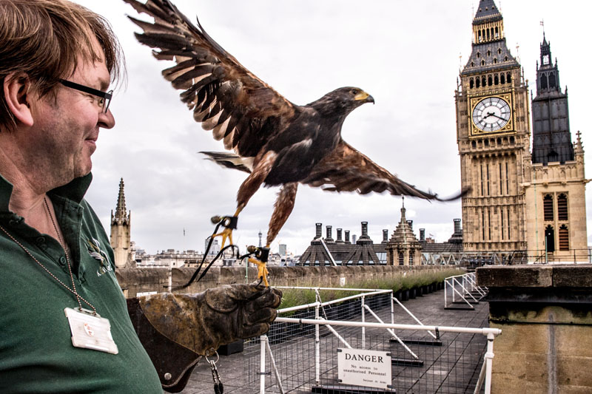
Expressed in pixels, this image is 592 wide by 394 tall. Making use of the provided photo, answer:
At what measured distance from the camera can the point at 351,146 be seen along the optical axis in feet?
12.4

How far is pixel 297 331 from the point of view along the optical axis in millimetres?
5270

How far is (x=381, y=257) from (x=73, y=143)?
59065 millimetres

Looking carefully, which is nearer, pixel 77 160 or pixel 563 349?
pixel 77 160

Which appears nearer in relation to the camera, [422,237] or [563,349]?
[563,349]

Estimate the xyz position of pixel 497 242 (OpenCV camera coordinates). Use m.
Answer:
(26.62, 6.06, 60.41)

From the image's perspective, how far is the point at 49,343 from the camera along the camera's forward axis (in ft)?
2.68

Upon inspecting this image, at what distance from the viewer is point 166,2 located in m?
2.77

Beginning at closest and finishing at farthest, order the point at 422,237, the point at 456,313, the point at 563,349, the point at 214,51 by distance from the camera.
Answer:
the point at 214,51, the point at 563,349, the point at 456,313, the point at 422,237

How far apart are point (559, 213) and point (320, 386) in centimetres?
4956

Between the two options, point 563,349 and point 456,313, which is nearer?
point 563,349

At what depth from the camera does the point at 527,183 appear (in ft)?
145

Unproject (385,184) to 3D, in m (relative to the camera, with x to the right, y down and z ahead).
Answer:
(0.76, -0.11, 3.85)

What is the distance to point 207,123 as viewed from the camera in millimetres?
3424

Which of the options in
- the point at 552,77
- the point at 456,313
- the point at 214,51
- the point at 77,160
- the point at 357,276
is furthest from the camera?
the point at 552,77

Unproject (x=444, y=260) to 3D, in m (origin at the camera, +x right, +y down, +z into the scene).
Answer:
(17.67, 7.58, 54.50)

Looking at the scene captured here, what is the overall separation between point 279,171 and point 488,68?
40.2 meters

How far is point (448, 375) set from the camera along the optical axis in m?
5.54

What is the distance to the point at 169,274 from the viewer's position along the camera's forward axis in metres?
6.61

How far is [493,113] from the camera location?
44750 millimetres

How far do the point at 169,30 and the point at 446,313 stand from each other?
1012 cm

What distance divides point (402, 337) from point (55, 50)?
7.65 meters

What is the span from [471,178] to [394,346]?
5575 cm
